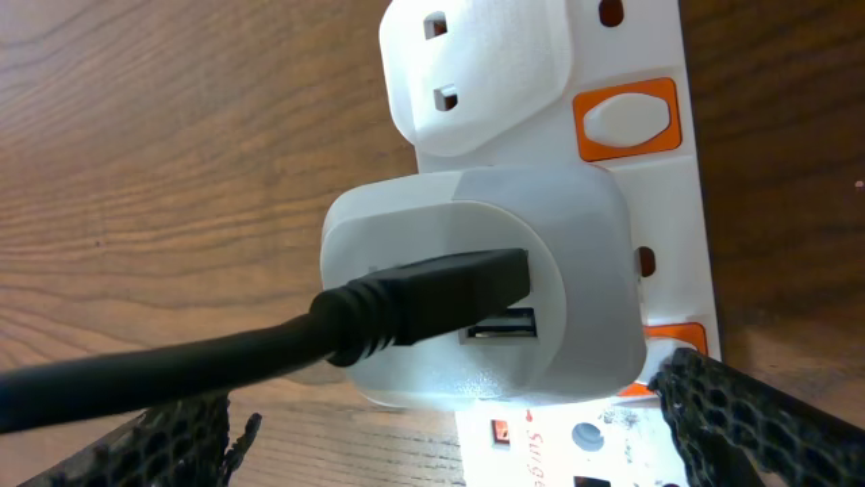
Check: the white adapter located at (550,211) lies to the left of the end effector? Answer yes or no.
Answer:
no
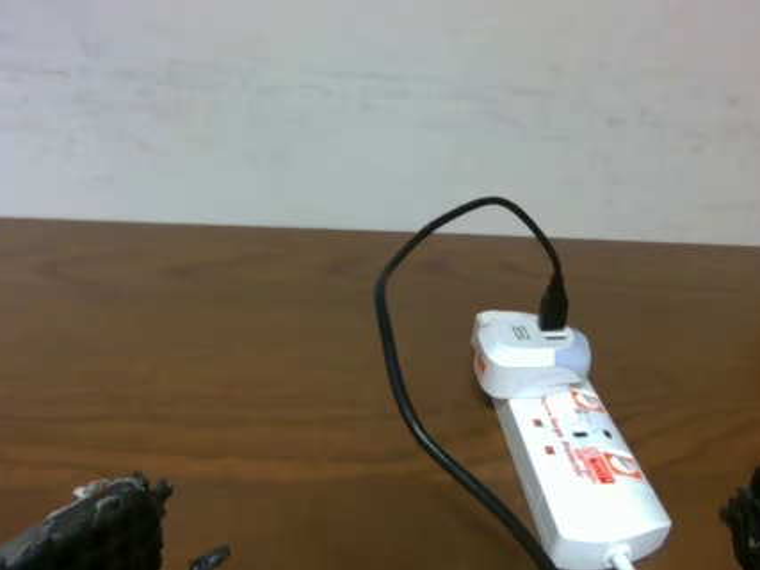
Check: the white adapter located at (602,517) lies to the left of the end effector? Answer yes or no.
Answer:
no
